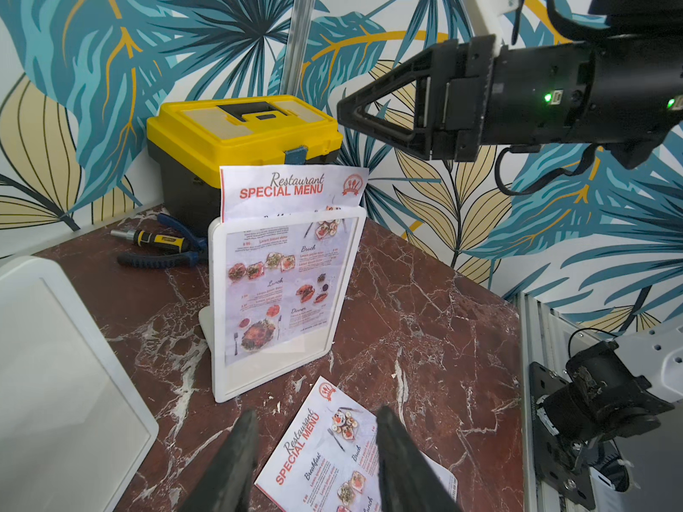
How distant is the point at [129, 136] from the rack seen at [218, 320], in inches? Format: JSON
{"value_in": 15.4}
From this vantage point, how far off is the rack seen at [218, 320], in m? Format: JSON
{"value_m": 0.265}
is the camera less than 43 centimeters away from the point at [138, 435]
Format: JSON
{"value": true}
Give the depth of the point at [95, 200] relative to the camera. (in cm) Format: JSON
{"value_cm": 44.8}
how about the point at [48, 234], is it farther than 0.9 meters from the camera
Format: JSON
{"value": false}
